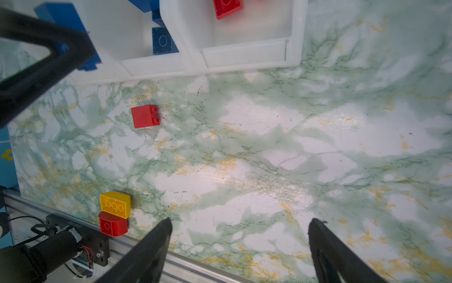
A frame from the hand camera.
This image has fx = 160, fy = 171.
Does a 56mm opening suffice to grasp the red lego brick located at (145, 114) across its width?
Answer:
Yes
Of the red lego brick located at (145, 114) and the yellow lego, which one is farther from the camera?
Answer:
The yellow lego
